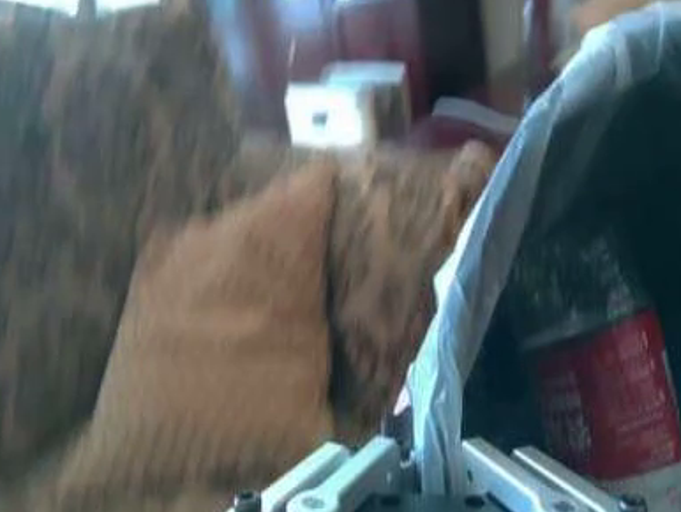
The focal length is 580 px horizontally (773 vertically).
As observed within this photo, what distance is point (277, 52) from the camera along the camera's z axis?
259.8 centimetres

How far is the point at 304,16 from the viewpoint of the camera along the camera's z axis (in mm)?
2429

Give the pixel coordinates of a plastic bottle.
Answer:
(613, 412)

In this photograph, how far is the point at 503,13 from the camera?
86.20 inches

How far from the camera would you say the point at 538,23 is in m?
1.876
